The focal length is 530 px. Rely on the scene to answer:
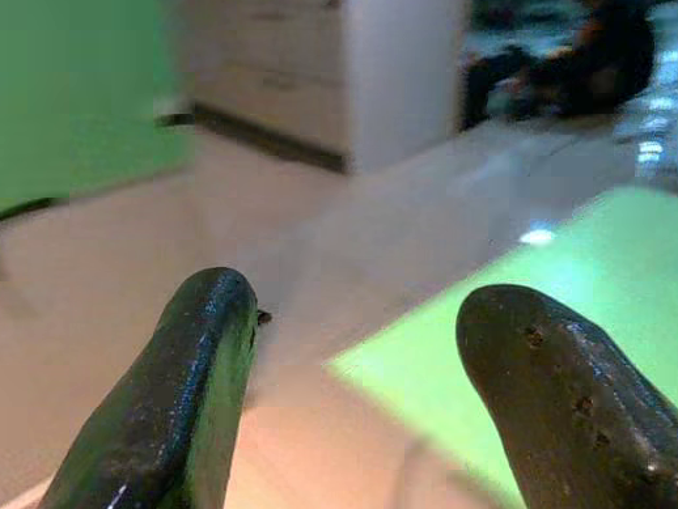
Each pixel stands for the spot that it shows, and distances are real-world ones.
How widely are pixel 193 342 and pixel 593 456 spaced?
0.053 m

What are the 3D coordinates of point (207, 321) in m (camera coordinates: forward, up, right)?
(0.079, -0.010, -0.020)

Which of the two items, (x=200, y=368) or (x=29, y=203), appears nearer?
(x=200, y=368)

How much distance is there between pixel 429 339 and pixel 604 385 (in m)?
0.352

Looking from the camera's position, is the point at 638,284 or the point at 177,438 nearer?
the point at 177,438

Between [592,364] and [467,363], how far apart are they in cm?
3.4

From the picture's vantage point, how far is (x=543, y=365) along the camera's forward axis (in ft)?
0.243

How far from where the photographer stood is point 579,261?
1.650 feet

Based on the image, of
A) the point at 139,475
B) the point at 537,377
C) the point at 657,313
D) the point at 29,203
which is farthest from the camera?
the point at 29,203

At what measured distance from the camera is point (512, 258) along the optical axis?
1.679 ft

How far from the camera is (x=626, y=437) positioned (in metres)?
0.061

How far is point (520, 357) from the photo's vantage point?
8.1 cm

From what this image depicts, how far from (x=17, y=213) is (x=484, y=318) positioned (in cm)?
71.8

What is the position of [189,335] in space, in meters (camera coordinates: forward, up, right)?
(0.074, -0.011, -0.021)

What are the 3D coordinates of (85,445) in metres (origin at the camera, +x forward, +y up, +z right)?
(0.059, -0.022, -0.029)

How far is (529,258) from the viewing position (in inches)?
20.10

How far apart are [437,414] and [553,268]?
217mm

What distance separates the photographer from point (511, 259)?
51.0 cm

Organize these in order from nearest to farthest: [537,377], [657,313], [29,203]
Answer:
1. [537,377]
2. [657,313]
3. [29,203]

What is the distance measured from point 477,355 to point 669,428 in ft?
0.125

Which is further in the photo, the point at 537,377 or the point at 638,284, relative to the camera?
the point at 638,284

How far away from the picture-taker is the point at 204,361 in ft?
0.226

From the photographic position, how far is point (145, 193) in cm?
77.4
